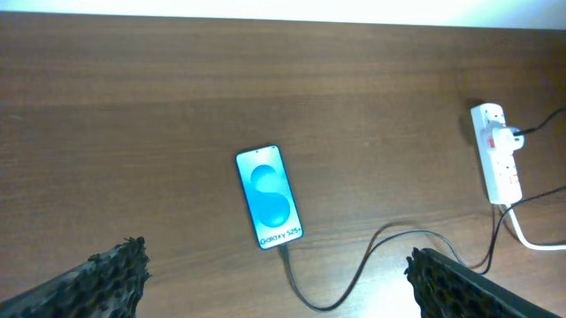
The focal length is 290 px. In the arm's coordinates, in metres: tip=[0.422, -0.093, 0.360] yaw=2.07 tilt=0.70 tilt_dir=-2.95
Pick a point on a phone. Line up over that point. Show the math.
Phone: pixel (269, 196)
Spot straight below the gripper: (223, 227)
Error right in the image ≈ 0.070 m
Error up in the image ≈ 0.049 m
Image right, in the arm's axes = (cos(yaw), sin(yaw)) = (cos(2.07), sin(2.07)) = (-0.479, 0.878)
Image up, in the arm's axes = (-sin(yaw), cos(yaw)) = (-0.878, -0.479)
Move = error right × image right + error up × image up = 0.070 × (-0.479, 0.878) + 0.049 × (-0.878, -0.479) = (-0.077, 0.038) m
Target = tip + move = (0.422, -0.093) + (-0.077, 0.038) = (0.345, -0.055) m
Length of the move = √((-0.077)² + 0.038²) = 0.086 m
Lined up already (within 0.02 m)? 0.086 ≥ 0.02, so no
